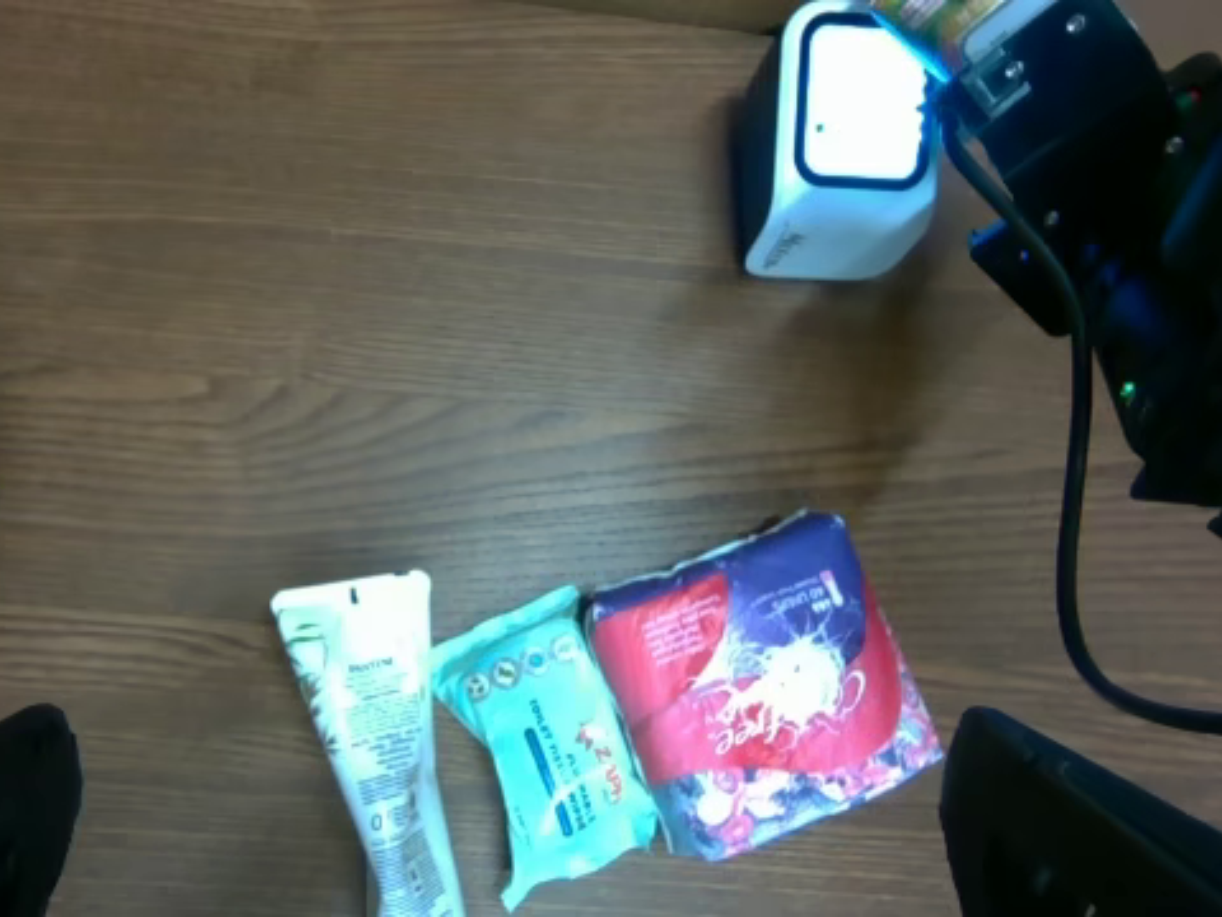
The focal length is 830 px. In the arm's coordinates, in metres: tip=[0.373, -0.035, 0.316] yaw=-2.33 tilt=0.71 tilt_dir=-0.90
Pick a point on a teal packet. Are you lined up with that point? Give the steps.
Teal packet: at (520, 683)
Going straight down, the gripper lands at: (415, 685)
Error right in the picture ≈ 0.048 m
Error up in the picture ≈ 0.002 m
Picture right, in the arm's axes = (cos(yaw), sin(yaw)) = (cos(-2.33), sin(-2.33)) = (-0.688, -0.725)
Picture up, in the arm's axes = (-sin(yaw), cos(yaw)) = (0.725, -0.688)
Move = error right × picture right + error up × picture up = 0.048 × (-0.688, -0.725) + 0.002 × (0.725, -0.688) = (-0.032, -0.036) m
Goal = tip + move = (0.373, -0.035) + (-0.032, -0.036) = (0.341, -0.071) m
Length of the move = √((-0.032)² + (-0.036)²) = 0.048 m
Lined up (within 0.02 m)? 0.048 ≥ 0.02, so no
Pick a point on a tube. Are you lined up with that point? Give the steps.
Tube: at (355, 625)
Going straight down, the gripper lands at: (415, 685)
Error right in the picture ≈ -0.029 m
Error up in the picture ≈ 0.028 m
Picture right, in the arm's axes = (cos(yaw), sin(yaw)) = (cos(-2.33), sin(-2.33)) = (-0.688, -0.725)
Picture up, in the arm's axes = (-sin(yaw), cos(yaw)) = (0.725, -0.688)
Move = error right × picture right + error up × picture up = -0.029 × (-0.688, -0.725) + 0.028 × (0.725, -0.688) = (0.040, 0.002) m
Goal = tip + move = (0.373, -0.035) + (0.040, 0.002) = (0.413, -0.033) m
Length of the move = √(0.040² + 0.002²) = 0.040 m
Lined up (within 0.02 m)? 0.040 ≥ 0.02, so no
